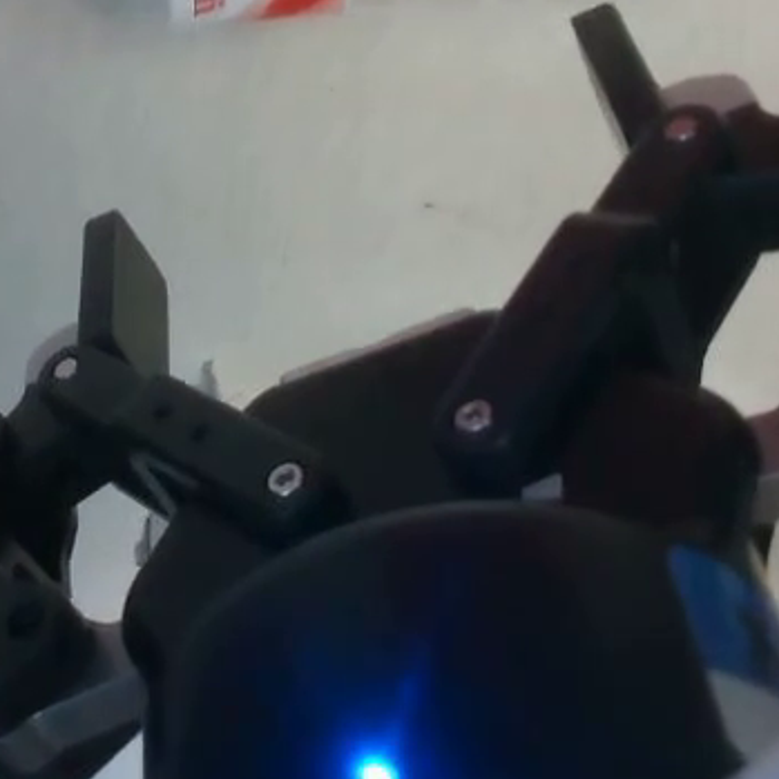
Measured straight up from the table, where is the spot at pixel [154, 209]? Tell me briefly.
Its height is 0 millimeters.
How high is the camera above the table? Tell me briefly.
It's 399 millimeters up.
